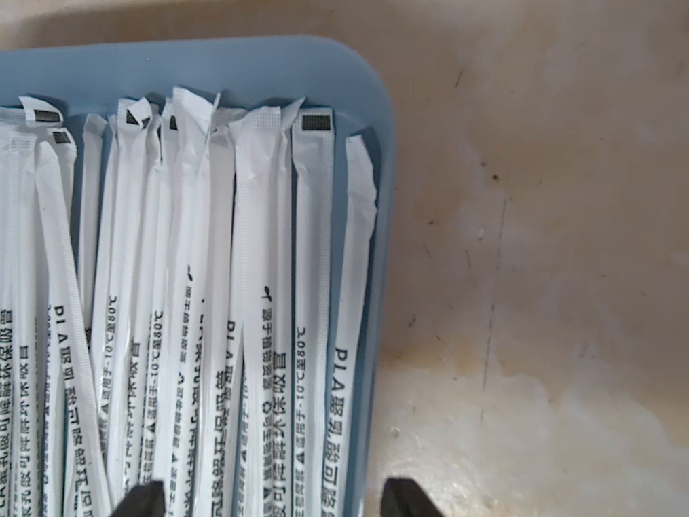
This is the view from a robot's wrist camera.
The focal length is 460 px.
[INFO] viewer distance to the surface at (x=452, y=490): 16.4 centimeters.
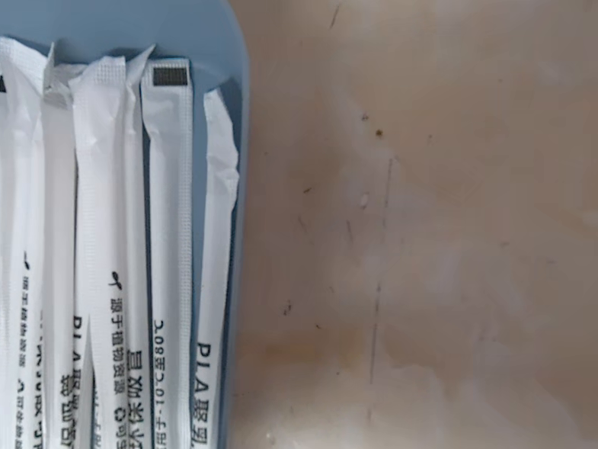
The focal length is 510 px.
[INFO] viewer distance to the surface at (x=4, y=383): 15.0 centimeters.
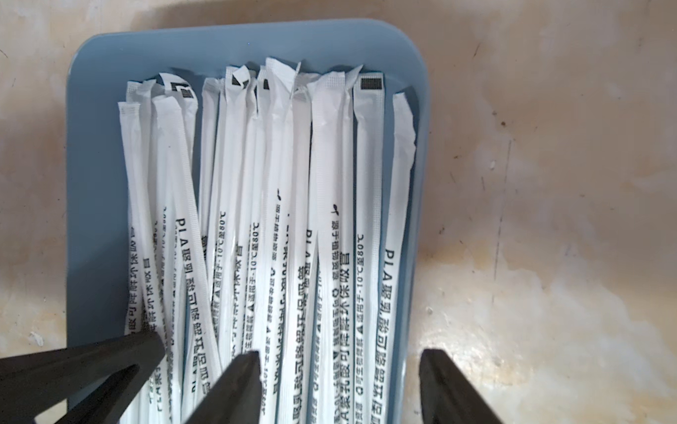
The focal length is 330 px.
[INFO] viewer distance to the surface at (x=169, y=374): 20.7 centimeters.
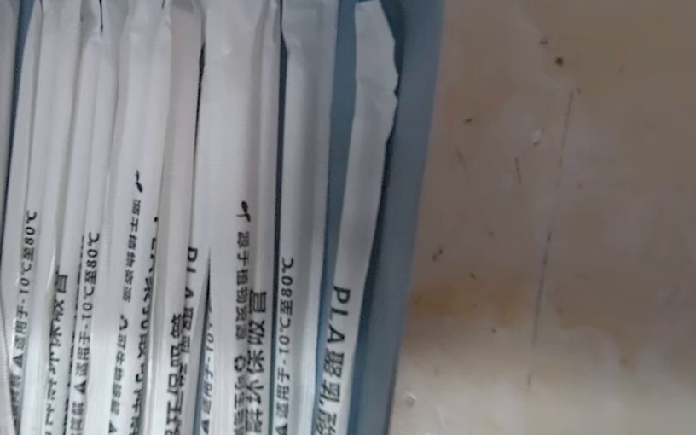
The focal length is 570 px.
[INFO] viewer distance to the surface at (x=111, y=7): 15.1 centimeters.
